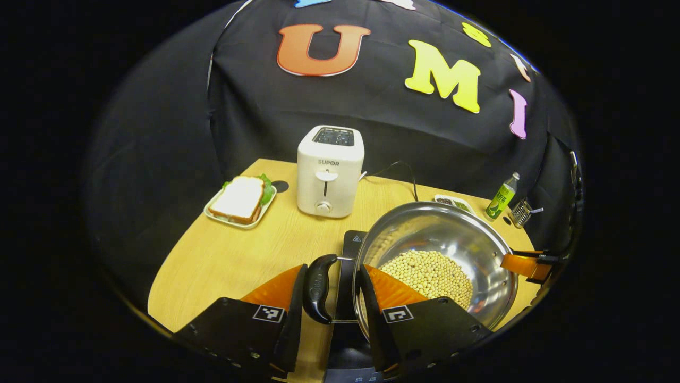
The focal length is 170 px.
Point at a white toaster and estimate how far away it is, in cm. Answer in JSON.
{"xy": [331, 145], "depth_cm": 28.7}
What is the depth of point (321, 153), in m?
0.263
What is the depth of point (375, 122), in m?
0.528
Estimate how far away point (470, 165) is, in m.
0.555
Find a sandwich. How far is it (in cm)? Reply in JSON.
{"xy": [241, 200], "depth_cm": 28.7}
